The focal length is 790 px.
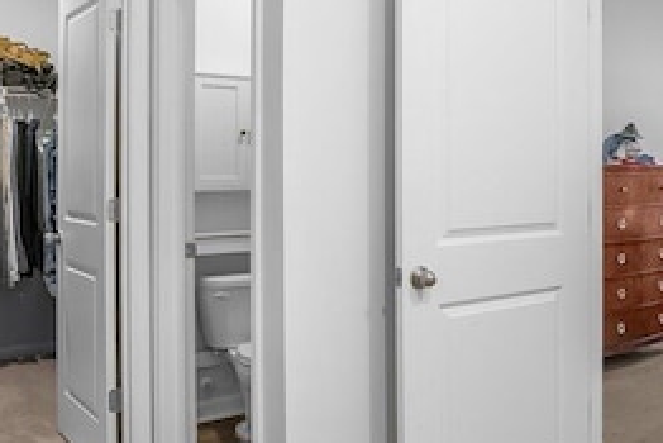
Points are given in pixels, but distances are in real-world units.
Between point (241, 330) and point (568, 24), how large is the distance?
6.71ft

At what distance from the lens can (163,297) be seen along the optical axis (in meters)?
3.09

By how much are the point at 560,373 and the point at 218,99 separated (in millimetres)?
2190

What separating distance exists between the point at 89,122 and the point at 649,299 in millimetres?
3382

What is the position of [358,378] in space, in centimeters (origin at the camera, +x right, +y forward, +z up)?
(9, 241, -46)

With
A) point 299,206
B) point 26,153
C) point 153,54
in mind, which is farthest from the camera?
point 26,153

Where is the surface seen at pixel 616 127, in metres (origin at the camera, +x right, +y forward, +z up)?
(2.01, 5.28, 0.66)

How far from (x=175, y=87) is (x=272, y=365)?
3.98 ft

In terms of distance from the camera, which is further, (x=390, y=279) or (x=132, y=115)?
(x=132, y=115)

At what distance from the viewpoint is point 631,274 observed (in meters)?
4.69

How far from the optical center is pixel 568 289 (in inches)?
103

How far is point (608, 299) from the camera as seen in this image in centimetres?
459

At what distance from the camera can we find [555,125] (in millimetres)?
2543

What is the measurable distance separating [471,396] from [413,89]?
3.13ft

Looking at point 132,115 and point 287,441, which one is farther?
point 132,115

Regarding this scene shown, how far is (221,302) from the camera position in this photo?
3.72 m

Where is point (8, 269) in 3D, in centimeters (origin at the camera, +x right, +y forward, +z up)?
(-185, 526, -26)

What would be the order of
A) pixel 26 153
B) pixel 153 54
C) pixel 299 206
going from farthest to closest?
pixel 26 153
pixel 153 54
pixel 299 206

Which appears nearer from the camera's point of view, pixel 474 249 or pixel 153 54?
pixel 474 249

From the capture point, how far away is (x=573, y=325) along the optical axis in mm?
2663

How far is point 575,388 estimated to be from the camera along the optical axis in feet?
8.84

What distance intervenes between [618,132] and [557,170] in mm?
2940

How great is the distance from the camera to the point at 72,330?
142 inches
